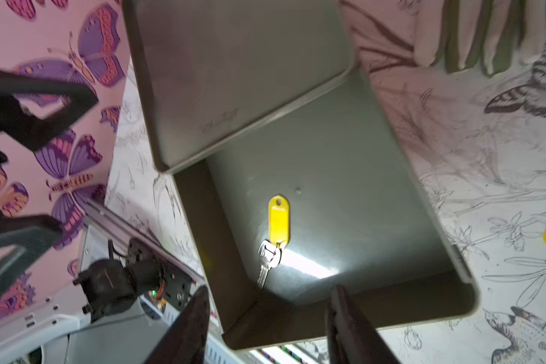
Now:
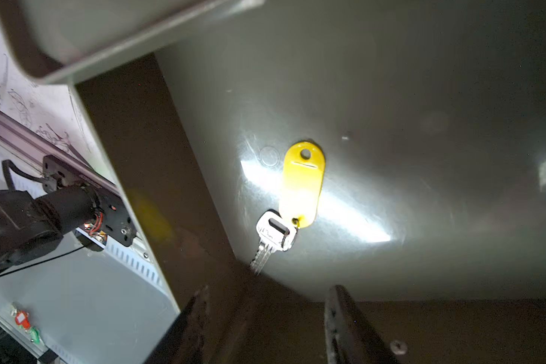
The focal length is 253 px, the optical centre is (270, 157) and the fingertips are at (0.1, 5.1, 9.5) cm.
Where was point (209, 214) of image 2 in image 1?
[231, 247]
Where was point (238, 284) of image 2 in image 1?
[250, 297]
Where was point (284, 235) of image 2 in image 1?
[273, 255]
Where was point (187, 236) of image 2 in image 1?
[220, 265]
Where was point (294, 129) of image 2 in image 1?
[272, 190]
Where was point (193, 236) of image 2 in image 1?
[224, 265]
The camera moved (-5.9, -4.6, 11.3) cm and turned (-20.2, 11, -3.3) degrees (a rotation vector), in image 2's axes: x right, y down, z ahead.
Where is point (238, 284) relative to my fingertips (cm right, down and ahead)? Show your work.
In image 1: (250, 297)
Lens distortion: small
Corrected for the turn = (250, 297) rotated by (20.2, -11, 3.3) degrees = (200, 196)
Disparity in y = 196 - 284 = -88 px
Pixels from centre = 196 - 157 = 39 px
Depth = (focal length * move down - pixels from centre * move ahead) / disparity = (253 * (-4.6) - 39 * 11.3) / (-88) = (-1163.8 - 440.7) / (-88) = -1604.5 / (-88) = 18.2 cm
Right of the camera ~ -2.3 cm
Down from the camera ~ 8.5 cm
Offset = (right, down, depth) - fingertips = (-2.3, 8.5, 18.2) - (0.1, 5.1, 9.5) = (-2.4, 3.4, 8.7) cm
Between the fingers? no
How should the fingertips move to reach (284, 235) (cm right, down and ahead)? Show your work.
In image 1: (273, 255)
Lens distortion: small
Corrected for the turn = (273, 255) rotated by (20.2, -11, 3.3) degrees = (222, 161)
Disparity in y = 161 - 235 = -74 px
Pixels from centre = 161 - 157 = 4 px
Depth = (focal length * move down - pixels from centre * move ahead) / disparity = (253 * (-4.6) - 4 * 11.3) / (-74) = (-1163.8 - 45.2) / (-74) = -1209 / (-74) = 16.3 cm
Right of the camera ~ 0.9 cm
Down from the camera ~ 4.7 cm
Offset = (right, down, depth) - fingertips = (0.9, 4.7, 16.3) - (0.1, 5.1, 9.5) = (0.8, -0.4, 6.8) cm
Between the fingers? no
